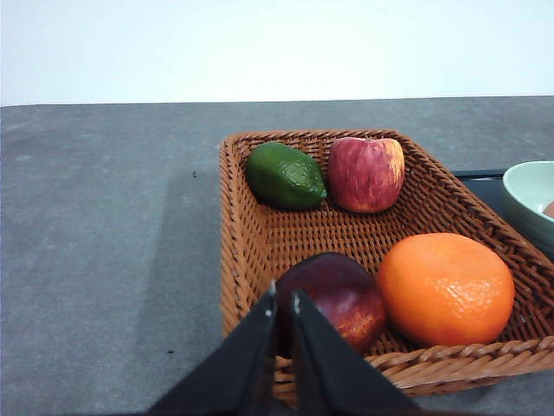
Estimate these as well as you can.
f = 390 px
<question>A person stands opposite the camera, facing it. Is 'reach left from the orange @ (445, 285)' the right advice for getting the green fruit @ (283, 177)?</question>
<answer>No.</answer>
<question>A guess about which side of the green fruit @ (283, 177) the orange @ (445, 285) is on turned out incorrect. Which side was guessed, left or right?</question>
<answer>Left.</answer>
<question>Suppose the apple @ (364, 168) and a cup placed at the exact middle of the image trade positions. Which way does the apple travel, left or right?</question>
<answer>Left.</answer>
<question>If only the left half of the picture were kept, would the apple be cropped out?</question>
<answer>Yes.</answer>
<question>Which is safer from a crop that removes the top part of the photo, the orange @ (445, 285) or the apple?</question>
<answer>The orange.</answer>
